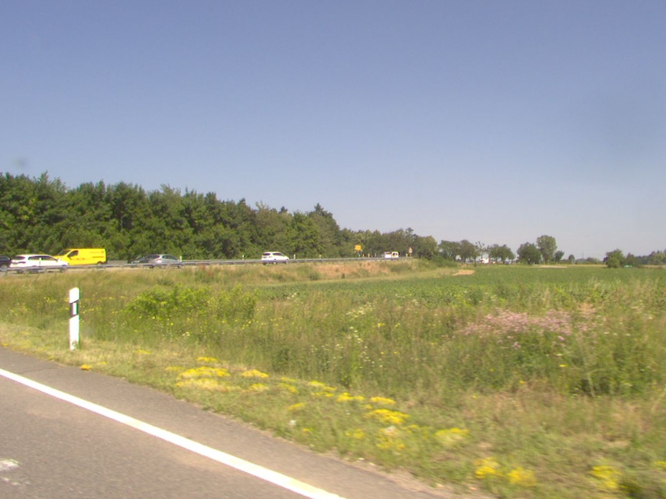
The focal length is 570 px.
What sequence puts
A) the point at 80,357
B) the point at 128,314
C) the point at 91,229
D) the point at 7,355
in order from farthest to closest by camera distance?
the point at 91,229 → the point at 128,314 → the point at 7,355 → the point at 80,357

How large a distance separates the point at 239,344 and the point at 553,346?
5064mm

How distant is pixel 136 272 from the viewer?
164 feet

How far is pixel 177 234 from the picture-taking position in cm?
7640

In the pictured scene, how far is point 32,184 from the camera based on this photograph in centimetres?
6336

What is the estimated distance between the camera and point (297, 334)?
9601 mm

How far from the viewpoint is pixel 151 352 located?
8.96m

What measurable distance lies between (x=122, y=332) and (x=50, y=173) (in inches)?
2523

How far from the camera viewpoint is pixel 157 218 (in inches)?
2959

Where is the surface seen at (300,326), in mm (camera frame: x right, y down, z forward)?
(-659, 1515, 11699)

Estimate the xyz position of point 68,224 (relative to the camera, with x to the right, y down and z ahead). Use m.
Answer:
(-29.12, -2.62, 65.12)

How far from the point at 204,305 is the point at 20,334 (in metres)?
4.86

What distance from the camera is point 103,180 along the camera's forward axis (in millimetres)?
72739

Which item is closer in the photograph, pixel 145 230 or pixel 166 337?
pixel 166 337

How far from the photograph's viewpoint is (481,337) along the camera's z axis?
768cm

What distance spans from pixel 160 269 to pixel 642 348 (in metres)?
49.6

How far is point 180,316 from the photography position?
1365cm

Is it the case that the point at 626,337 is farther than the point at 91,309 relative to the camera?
No

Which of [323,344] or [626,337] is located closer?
[626,337]

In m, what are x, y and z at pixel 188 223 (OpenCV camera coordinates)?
(-19.50, -3.44, 79.09)

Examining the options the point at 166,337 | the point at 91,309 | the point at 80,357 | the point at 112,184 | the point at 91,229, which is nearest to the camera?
the point at 80,357

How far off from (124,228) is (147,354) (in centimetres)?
6863

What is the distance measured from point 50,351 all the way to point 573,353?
7.53 m
